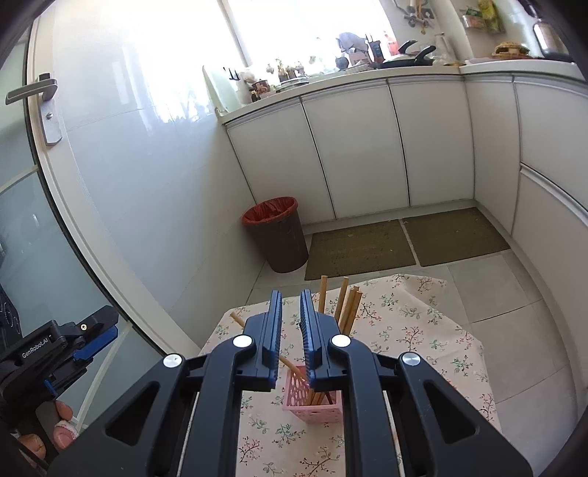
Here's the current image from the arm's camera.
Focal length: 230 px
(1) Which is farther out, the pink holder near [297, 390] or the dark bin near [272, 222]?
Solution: The dark bin.
